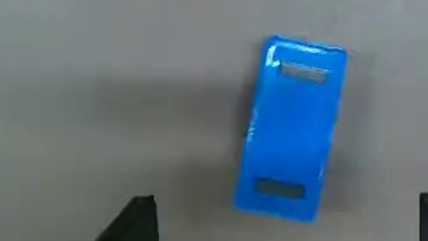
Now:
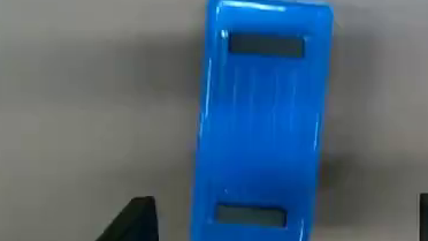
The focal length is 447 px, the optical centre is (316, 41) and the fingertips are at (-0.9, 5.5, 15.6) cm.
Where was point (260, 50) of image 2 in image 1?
[296, 77]
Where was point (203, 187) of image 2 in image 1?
[247, 167]
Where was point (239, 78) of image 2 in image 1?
[282, 95]
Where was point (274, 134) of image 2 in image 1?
[300, 135]
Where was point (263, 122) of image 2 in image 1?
[295, 126]
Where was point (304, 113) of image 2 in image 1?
[322, 123]
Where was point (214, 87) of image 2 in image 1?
[265, 99]
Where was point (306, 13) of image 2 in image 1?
[331, 54]
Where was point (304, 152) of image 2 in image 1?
[320, 149]
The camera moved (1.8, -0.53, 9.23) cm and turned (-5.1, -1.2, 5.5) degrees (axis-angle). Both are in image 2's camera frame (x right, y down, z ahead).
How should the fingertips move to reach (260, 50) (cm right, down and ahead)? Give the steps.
In image 1: (296, 77)
Lens distortion: small
With the camera's turn undone = (296, 77) rotated by (5.1, 1.2, -5.5) degrees = (307, 38)
Shift in x = 307 - 260 = 47 px
Pixels from centre = 307 - 316 = -9 px
Depth = (focal length * move right - pixels from centre * move ahead) / shift = (447 * 1.8 - (-9) * 9.23) / 47 = (804.6 - (-83.07)) / 47 = 887.67 / 47 = 18.9 cm
Right of the camera = (x - centre x) * depth / focal length = (260 - 316) * 18.9 / 447 = -2.4 cm
Down from the camera = (y - centre y) * depth / focal length = (50 - 41) * 18.9 / 447 = 0.4 cm
Offset = (right, down, depth) - fingertips = (-2.4, 0.4, 18.9) - (-0.9, 5.5, 15.6) = (-1.5, -5.1, 3.3) cm
Between the fingers? no
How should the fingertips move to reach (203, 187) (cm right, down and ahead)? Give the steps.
In image 1: (247, 167)
Lens distortion: small
With the camera's turn undone = (247, 167) rotated by (5.1, 1.2, -5.5) degrees = (268, 130)
Shift in x = 268 - 203 = 65 px
Pixels from centre = 268 - 316 = -48 px
Depth = (focal length * move right - pixels from centre * move ahead) / shift = (447 * 1.8 - (-48) * 9.23) / 65 = (804.6 - (-443.04)) / 65 = 1247.64 / 65 = 19.2 cm
Right of the camera = (x - centre x) * depth / focal length = (203 - 316) * 19.2 / 447 = -4.9 cm
Down from the camera = (y - centre y) * depth / focal length = (187 - 41) * 19.2 / 447 = 6.3 cm
Offset = (right, down, depth) - fingertips = (-4.9, 6.3, 19.2) - (-0.9, 5.5, 15.6) = (-4.0, 0.8, 3.6) cm
Between the fingers? no
